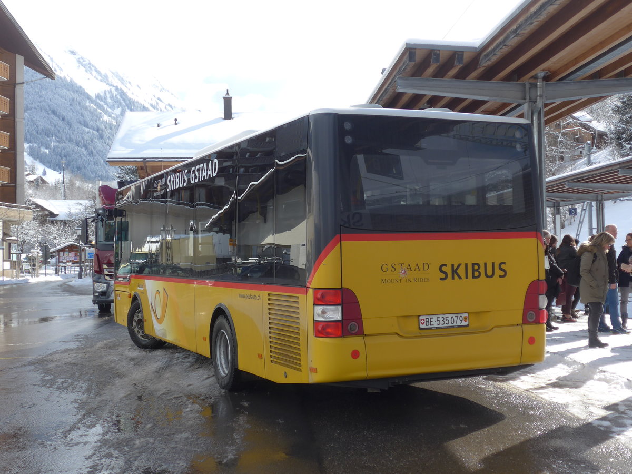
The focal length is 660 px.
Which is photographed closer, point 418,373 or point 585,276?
point 418,373

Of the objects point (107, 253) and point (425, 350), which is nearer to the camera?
point (425, 350)

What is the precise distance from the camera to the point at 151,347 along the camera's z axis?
1092 centimetres

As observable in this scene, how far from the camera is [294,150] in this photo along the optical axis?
230 inches

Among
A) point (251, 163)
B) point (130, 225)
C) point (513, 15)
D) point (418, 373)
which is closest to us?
point (418, 373)

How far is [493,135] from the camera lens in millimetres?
6137

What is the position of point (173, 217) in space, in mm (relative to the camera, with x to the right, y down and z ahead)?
(-1964, -272, 9148)

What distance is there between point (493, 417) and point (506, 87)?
6.05 metres

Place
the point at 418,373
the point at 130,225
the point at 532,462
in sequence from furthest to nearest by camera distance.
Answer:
the point at 130,225 → the point at 418,373 → the point at 532,462

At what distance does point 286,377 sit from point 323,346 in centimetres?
71

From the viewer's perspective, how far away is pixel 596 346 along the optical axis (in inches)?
365

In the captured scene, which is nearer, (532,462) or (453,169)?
(532,462)

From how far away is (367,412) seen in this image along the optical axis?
6344 millimetres

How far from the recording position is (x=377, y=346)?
18.1 ft

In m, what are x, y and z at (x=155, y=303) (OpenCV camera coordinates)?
(-2.40, 1.00, 9.94)

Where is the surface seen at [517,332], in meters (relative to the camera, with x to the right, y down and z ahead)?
(1.83, 0.87, 6.03)

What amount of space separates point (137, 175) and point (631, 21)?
143 ft

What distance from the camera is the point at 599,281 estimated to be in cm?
940

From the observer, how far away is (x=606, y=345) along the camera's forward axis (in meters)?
9.38

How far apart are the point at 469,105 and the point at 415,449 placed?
29.6 ft

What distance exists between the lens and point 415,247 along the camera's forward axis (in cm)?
568

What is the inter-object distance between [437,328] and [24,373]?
6011 millimetres

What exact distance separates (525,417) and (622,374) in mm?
2160
